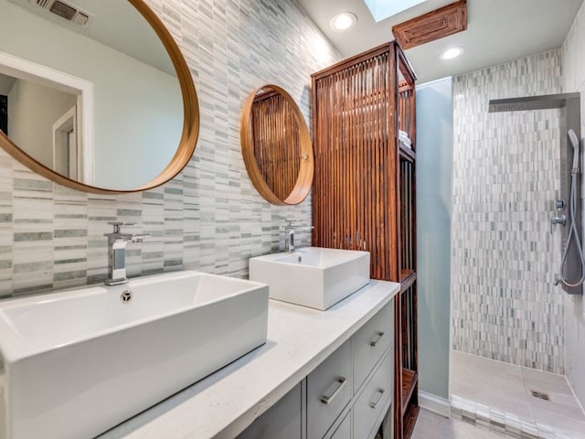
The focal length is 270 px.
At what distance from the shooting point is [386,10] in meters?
1.67

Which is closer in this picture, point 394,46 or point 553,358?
point 394,46

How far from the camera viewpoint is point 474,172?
94.7 inches

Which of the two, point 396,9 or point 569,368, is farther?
point 569,368

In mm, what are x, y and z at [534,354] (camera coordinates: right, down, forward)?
(1929, 1076, 2182)

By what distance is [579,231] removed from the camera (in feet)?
5.73

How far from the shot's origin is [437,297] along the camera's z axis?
1.82 metres

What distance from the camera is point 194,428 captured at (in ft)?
1.35

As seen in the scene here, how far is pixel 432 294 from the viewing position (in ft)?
6.04

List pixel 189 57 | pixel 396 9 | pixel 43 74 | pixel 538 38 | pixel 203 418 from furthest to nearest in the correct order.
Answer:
1. pixel 538 38
2. pixel 396 9
3. pixel 189 57
4. pixel 43 74
5. pixel 203 418

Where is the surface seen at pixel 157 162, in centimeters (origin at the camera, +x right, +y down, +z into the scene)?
(-44, -19, 89)

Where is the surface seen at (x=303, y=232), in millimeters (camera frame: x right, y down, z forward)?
(61, 77, 1596)

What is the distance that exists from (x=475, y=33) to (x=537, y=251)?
1697 millimetres

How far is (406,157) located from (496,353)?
1.96 meters

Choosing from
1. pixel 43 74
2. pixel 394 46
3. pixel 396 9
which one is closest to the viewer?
pixel 43 74

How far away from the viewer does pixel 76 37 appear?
29.1 inches

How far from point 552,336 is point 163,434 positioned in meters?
2.86

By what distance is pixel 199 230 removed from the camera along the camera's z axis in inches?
39.9

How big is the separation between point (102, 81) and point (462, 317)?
2.97 metres

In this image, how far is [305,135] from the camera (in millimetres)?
1593

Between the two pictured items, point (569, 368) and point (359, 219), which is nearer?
point (359, 219)

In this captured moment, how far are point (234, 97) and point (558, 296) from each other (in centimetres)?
272

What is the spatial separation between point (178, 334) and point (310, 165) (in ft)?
4.16
